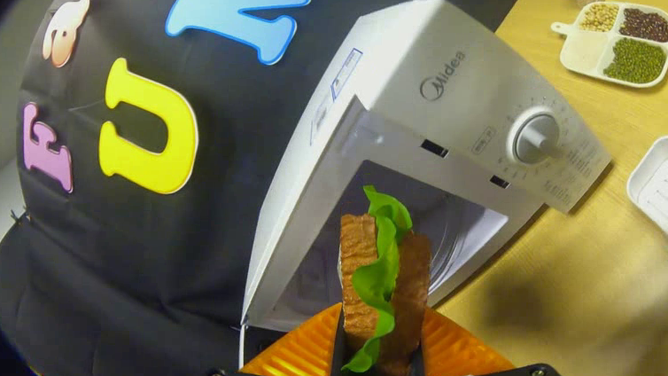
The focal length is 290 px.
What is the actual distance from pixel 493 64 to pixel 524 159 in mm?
77

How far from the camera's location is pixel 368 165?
0.628ft

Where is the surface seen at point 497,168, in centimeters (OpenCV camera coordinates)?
(10.7, -1.5, 16.4)

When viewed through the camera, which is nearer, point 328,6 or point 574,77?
point 574,77

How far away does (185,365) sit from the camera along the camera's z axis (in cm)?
61.4

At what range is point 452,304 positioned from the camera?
0.34 meters

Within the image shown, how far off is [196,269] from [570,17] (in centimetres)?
97.6

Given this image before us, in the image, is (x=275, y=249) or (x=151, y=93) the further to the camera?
(x=151, y=93)

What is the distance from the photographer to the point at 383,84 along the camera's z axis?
0.13m

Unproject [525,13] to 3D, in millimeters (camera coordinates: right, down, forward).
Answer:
(325, -359, 324)

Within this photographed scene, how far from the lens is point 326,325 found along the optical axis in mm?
112

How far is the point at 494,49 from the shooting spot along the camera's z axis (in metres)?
0.12

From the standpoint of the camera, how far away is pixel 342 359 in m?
0.09

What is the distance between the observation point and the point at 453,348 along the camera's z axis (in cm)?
8.4

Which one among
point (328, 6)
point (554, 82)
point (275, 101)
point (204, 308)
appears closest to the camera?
point (554, 82)

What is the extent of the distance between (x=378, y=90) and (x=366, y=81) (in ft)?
0.06

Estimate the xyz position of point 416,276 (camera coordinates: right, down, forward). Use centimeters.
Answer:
(3.4, 4.2, 10.9)

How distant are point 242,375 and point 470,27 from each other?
19.2cm

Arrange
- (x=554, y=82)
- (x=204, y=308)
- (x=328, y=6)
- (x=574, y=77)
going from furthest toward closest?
(x=204, y=308), (x=328, y=6), (x=554, y=82), (x=574, y=77)

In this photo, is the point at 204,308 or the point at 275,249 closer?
the point at 275,249

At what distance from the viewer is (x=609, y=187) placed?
176 mm

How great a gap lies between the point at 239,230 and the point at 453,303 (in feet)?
1.68

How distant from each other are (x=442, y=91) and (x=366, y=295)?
116mm
